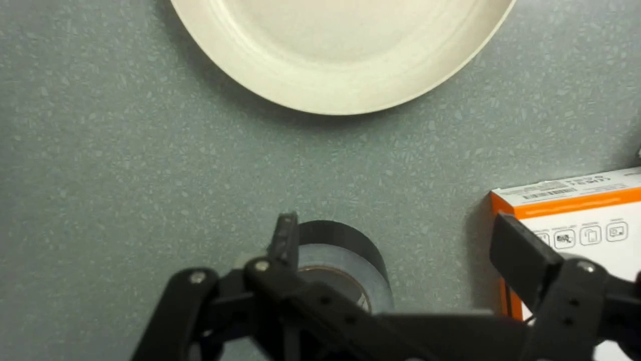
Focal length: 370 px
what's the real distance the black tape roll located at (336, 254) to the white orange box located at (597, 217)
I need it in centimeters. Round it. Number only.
19
